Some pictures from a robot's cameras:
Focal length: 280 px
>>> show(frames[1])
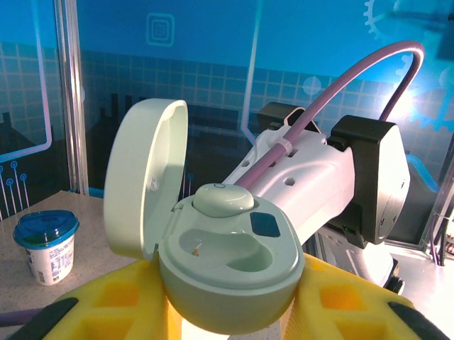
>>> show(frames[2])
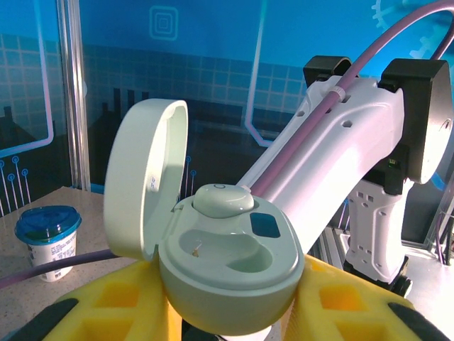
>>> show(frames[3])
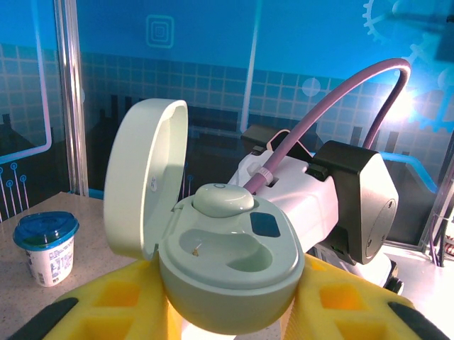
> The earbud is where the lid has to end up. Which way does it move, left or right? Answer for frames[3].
Right
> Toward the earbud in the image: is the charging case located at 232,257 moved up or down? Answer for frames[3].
Up
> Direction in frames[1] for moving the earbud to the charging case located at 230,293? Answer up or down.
Down
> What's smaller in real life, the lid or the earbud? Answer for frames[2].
The earbud
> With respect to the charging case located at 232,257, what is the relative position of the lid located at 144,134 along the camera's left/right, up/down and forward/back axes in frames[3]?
Left by 22 millimeters / up by 33 millimeters / back by 10 millimeters
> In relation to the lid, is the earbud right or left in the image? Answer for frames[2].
Right
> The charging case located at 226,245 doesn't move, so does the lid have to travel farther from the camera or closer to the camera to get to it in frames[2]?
Closer
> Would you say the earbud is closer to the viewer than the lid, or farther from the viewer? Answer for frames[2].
Closer
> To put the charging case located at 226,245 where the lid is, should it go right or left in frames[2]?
Left
